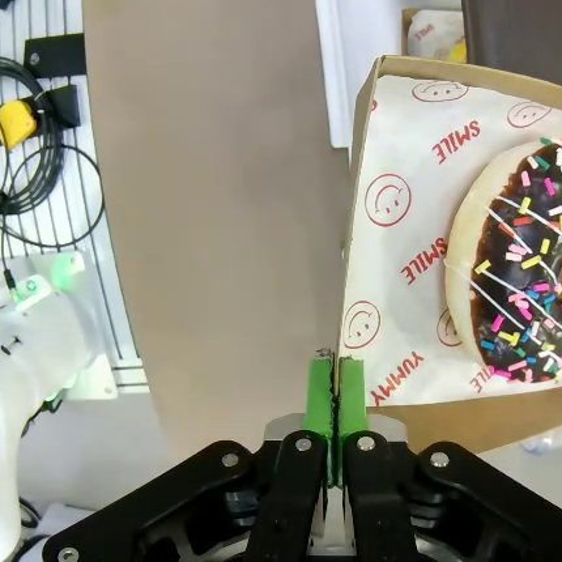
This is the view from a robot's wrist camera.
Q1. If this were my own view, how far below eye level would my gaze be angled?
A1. 71 degrees

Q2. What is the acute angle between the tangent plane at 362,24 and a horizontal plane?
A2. 5 degrees

